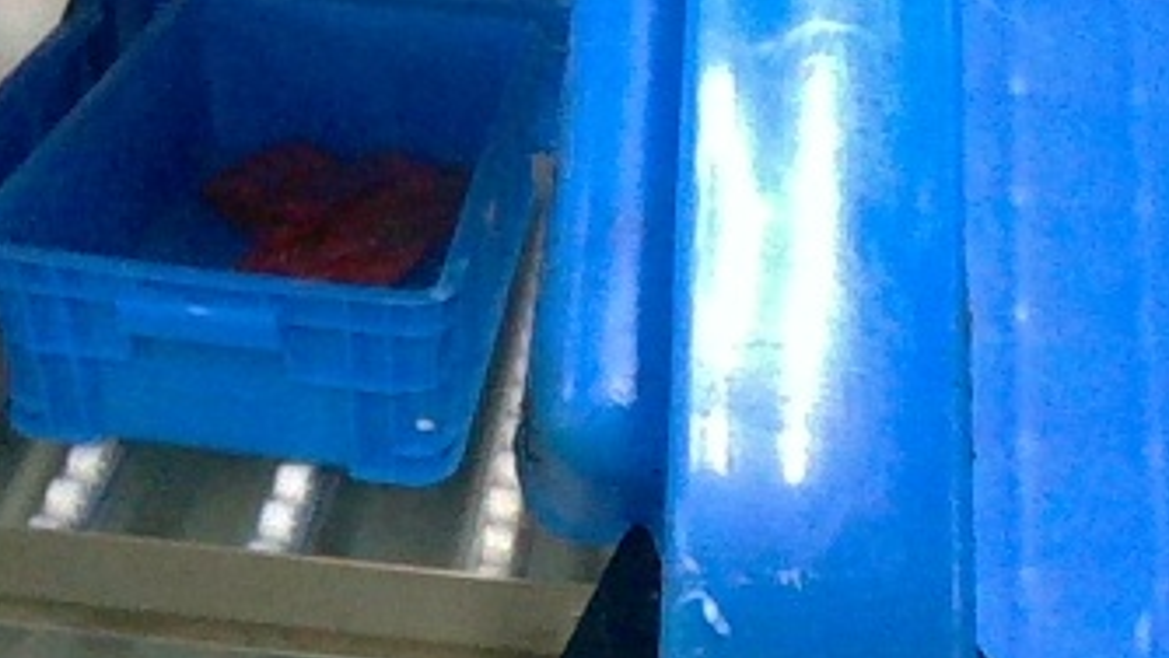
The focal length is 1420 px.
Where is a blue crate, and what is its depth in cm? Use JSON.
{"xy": [138, 341], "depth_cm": 86.9}
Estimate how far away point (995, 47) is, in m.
0.229
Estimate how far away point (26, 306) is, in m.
0.862
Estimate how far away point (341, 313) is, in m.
0.839
